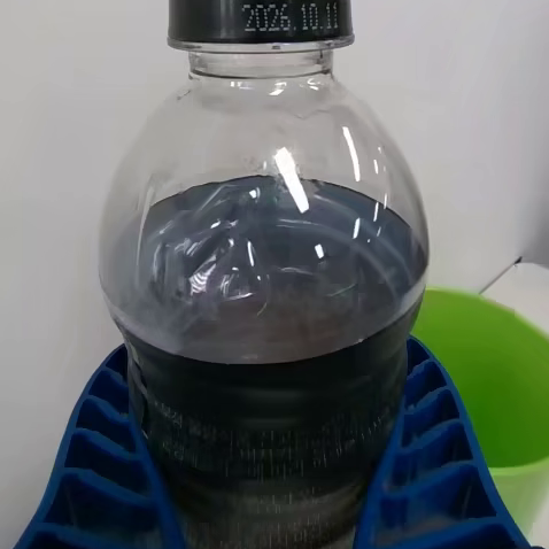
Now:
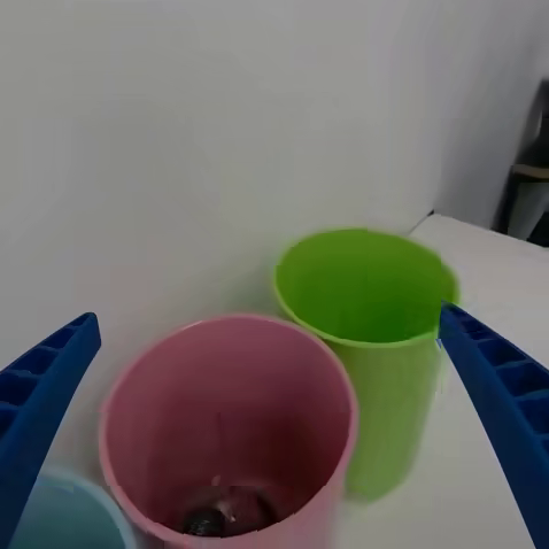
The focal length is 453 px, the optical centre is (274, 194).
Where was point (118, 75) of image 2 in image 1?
[171, 94]
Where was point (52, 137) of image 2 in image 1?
[84, 168]
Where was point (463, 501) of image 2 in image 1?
out of view
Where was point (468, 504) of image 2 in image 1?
out of view
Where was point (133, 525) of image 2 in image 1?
out of view
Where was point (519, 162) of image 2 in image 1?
out of view
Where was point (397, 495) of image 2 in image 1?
out of view
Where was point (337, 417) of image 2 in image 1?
out of view
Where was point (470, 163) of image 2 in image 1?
out of view
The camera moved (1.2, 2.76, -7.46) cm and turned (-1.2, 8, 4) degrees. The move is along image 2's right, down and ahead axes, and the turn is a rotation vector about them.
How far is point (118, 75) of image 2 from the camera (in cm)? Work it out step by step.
Same point in image 1: (171, 94)
Lens distortion: small
Corrected for the turn = (171, 94) rotated by (1.2, -8, -4) degrees = (94, 89)
Disparity in x = 94 − 118 = -24 px
Pixels from centre = 94 − 274 = -180 px
Depth = (focal length × move right − pixels from centre × move ahead) ÷ disparity = (453 × 1.2 − (-180) × (-7.46)) ÷ (-24) = (543.6 − 1342.8) ÷ (-24) = -799.2 ÷ (-24) = 33.3 cm
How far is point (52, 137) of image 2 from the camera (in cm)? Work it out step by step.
Same point in image 1: (84, 168)
Lens distortion: small
Corrected for the turn = (84, 168) rotated by (1.2, -8, -4) degrees = (2, 173)
Disparity in x = 2 − 52 = -50 px
Pixels from centre = 2 − 274 = -272 px
Depth = (focal length × move right − pixels from centre × move ahead) ÷ disparity = (453 × 1.2 − (-272) × (-7.46)) ÷ (-50) = (543.6 − 2029.12) ÷ (-50) = -1485.52 ÷ (-50) = 29.7 cm
